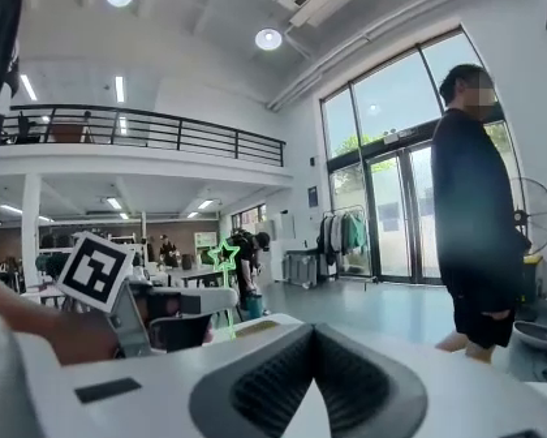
Measure how far the spot at (409, 183) and the spot at (134, 174) are from each other.
a. 482 centimeters
b. 1666 centimeters
c. 729 centimeters
d. 1102 centimeters

a. 482 centimeters

What distance is the spot at (231, 136) from the camera at?
a. 456 centimeters
b. 2099 centimeters
c. 978 centimeters

a. 456 centimeters

What is the distance between the camera and the spot at (214, 121)?
a. 451 centimeters
b. 1510 centimeters
c. 1009 centimeters
d. 675 centimeters

a. 451 centimeters

Along the viewing direction, how far away is the spot at (393, 80)?
a. 418 centimeters
b. 298 centimeters
c. 821 centimeters
d. 586 centimeters

b. 298 centimeters

Distance of the spot at (393, 80) relative to the spot at (357, 60)?
a. 349 centimeters
b. 95 centimeters
c. 182 centimeters

b. 95 centimeters

Checking: how far is the spot at (134, 174) from my camera right now?
a. 218 centimeters
b. 317 centimeters
c. 461 centimeters

b. 317 centimeters

Does the spot at (409, 183) appear closer to the camera than the spot at (229, 159) in this picture?
a. No
b. Yes

b. Yes

Compute the depth of the spot at (357, 60) in camera coordinates.
a. 228 centimeters
b. 485 centimeters
c. 333 centimeters

c. 333 centimeters

